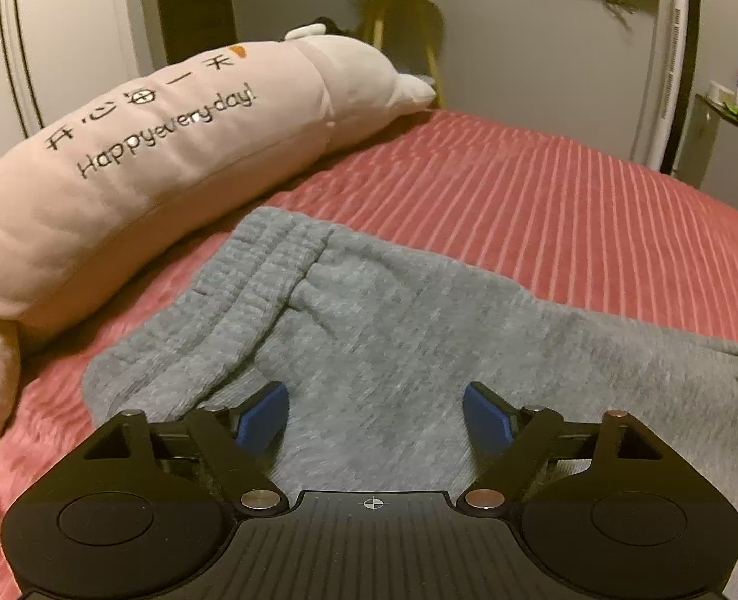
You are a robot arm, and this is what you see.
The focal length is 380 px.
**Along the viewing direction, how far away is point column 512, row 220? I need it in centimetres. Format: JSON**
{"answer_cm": 28.1}

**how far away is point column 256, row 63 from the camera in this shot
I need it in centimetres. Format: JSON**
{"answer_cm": 24.7}

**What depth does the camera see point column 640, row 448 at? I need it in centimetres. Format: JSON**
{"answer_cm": 7.1}

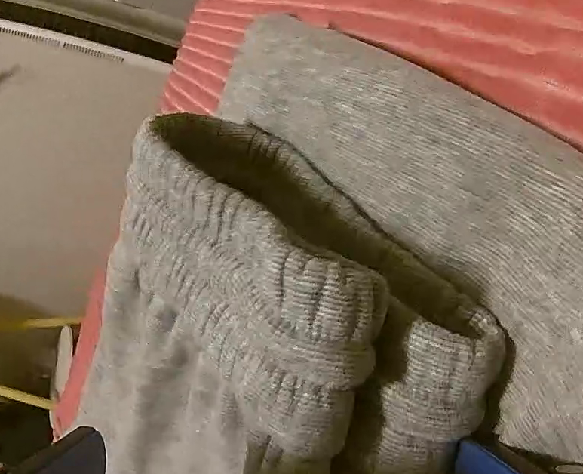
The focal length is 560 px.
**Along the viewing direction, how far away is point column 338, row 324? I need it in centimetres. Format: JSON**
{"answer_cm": 12.3}

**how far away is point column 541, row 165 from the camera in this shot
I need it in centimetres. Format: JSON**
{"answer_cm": 14.5}

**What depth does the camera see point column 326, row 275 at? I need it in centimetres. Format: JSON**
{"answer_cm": 12.4}

